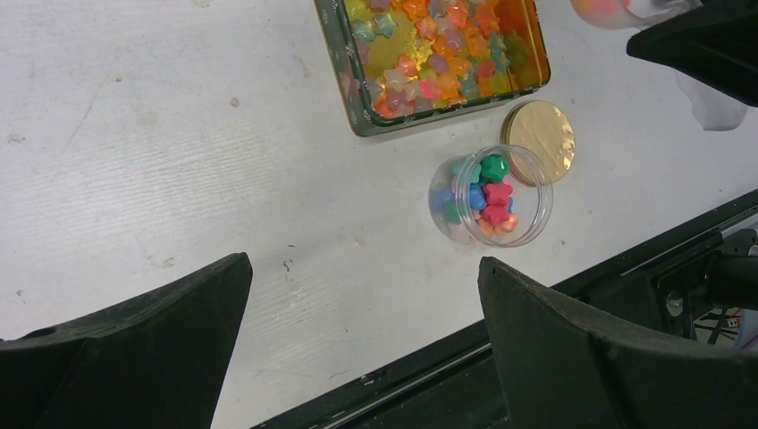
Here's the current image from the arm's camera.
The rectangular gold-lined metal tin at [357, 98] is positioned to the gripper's left.
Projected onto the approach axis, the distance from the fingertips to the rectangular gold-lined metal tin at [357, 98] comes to 16.8 centimeters.
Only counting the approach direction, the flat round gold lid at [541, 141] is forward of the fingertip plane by 21.8 centimeters.
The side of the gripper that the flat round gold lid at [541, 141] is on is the right.
